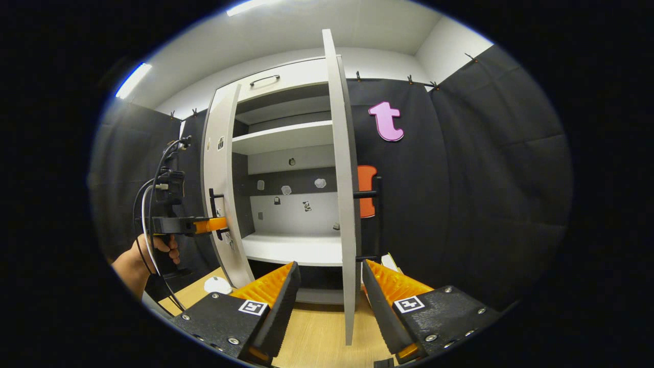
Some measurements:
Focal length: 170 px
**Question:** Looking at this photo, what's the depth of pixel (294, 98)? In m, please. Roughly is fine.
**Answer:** 0.51 m.

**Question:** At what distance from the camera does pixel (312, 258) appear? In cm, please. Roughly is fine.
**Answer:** 51 cm.

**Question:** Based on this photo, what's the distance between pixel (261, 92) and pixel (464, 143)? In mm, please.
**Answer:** 1017 mm.

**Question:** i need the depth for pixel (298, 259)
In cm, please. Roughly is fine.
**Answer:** 50 cm.

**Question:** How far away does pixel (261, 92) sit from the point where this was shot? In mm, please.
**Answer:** 442 mm.

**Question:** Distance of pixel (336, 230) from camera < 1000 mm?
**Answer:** Yes.

